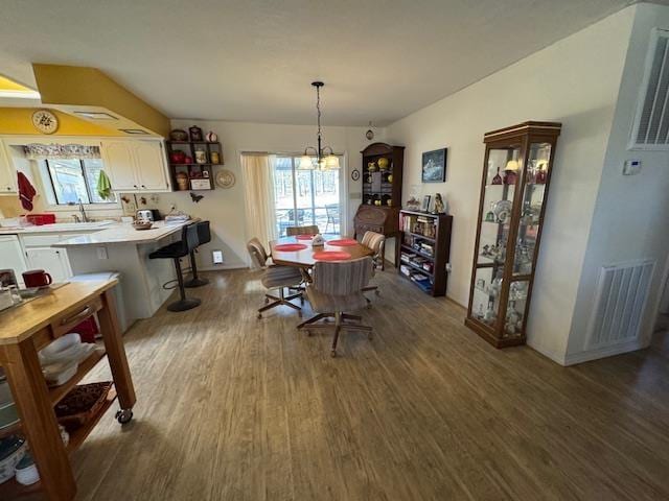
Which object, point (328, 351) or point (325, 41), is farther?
point (328, 351)

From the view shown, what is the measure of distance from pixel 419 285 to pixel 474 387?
1.88m

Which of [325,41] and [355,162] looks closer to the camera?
[325,41]

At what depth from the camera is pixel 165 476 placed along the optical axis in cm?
136

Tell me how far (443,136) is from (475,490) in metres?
3.45

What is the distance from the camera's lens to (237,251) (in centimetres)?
477

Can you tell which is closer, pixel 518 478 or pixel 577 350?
pixel 518 478

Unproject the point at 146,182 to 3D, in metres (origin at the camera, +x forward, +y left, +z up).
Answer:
(3.99, 2.86, 1.04)

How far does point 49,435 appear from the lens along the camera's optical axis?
111 cm

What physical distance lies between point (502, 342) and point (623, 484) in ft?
3.66

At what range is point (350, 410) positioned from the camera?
1744 mm

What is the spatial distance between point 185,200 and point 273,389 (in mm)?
3696

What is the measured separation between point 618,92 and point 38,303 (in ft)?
11.4

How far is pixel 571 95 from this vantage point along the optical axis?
1.93 metres

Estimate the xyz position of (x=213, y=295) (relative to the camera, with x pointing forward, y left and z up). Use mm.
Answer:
(3639, 1677, -632)

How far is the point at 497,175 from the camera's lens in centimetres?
245

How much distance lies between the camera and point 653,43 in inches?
64.9

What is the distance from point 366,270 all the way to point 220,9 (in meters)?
2.00

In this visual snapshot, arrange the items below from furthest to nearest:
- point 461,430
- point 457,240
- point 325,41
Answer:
point 457,240, point 325,41, point 461,430

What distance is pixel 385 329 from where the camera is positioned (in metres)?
2.73

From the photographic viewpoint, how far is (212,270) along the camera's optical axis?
4711mm

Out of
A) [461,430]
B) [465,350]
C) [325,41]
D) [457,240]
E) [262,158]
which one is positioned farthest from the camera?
[262,158]

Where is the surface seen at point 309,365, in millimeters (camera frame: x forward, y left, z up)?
(2193, 206, -967)
